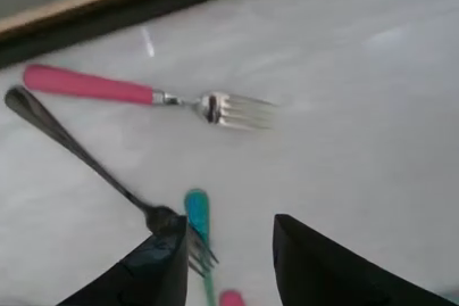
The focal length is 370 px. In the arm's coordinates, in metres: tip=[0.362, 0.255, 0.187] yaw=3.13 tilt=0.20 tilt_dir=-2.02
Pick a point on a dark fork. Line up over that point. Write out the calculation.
Dark fork: pixel (21, 100)
Spot straight below the gripper: (184, 156)
Error right in the picture ≈ -0.125 m
Error up in the picture ≈ 0.044 m
Picture right, in the arm's axes = (cos(yaw), sin(yaw)) = (cos(3.13), sin(3.13)) = (-1.000, 0.012)
Picture up, in the arm's axes = (-sin(yaw), cos(yaw)) = (-0.012, -1.000)
Move = error right × picture right + error up × picture up = -0.125 × (-1.000, 0.012) + 0.044 × (-0.012, -1.000) = (0.124, -0.045) m
Goal = tip + move = (0.362, 0.255) + (0.124, -0.045) = (0.486, 0.210) m
Distance to move = √(0.124² + (-0.045)²) = 0.132 m
Lined up before moving (within 0.02 m)? 0.132 ≥ 0.02, so no
